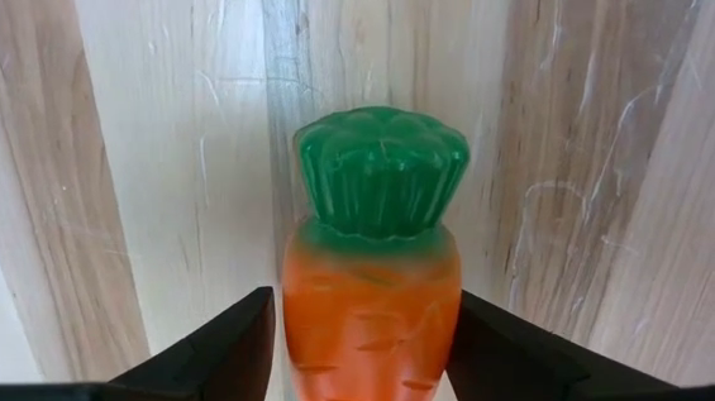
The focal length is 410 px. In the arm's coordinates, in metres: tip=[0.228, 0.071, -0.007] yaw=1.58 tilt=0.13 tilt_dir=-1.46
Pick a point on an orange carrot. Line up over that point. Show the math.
Orange carrot: pixel (367, 315)
Where the gripper would land: (351, 303)
Offset right in the picture ≈ 0.004 m
Offset up in the picture ≈ 0.014 m (measured in the arm's xy plane; from this camera angle, the point appears below the landing spot)
Picture right, in the arm's axes = (cos(yaw), sin(yaw)) = (cos(1.58), sin(1.58)) = (-0.009, 1.000)
Picture up, in the arm's axes = (-sin(yaw), cos(yaw)) = (-1.000, -0.009)
Move = offset right × picture right + offset up × picture up = 0.004 × (-0.009, 1.000) + 0.014 × (-1.000, -0.009) = (-0.014, 0.004) m
Goal = tip + move = (0.228, 0.071) + (-0.014, 0.004) = (0.214, 0.075) m
Length of the move = √((-0.014)² + 0.004²) = 0.015 m
Lined up already (within 0.02 m)? 0.015 < 0.02, so yes
